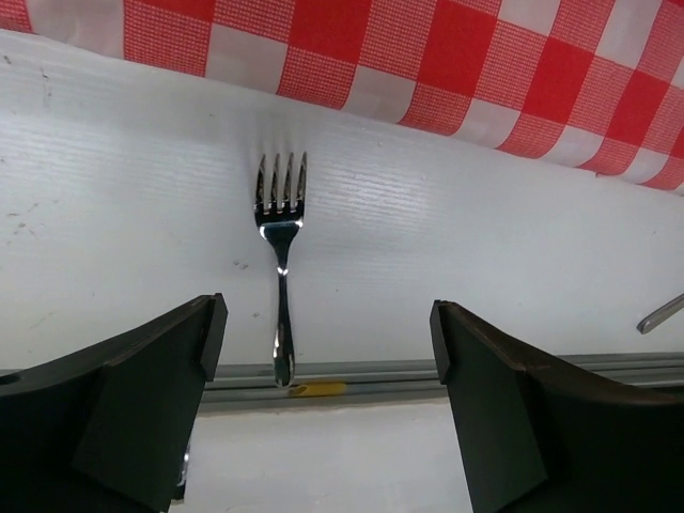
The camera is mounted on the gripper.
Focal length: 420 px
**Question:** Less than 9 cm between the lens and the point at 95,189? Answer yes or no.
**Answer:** No.

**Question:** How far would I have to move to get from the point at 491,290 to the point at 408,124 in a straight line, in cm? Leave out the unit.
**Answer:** 16.0

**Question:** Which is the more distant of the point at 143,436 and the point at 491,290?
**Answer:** point at 491,290

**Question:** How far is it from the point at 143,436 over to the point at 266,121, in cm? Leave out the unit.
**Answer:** 14.2

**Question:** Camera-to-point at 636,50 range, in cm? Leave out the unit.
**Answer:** 20.4

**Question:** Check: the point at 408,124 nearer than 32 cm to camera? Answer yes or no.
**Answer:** Yes.

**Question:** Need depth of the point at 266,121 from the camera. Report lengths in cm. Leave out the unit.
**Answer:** 19.3

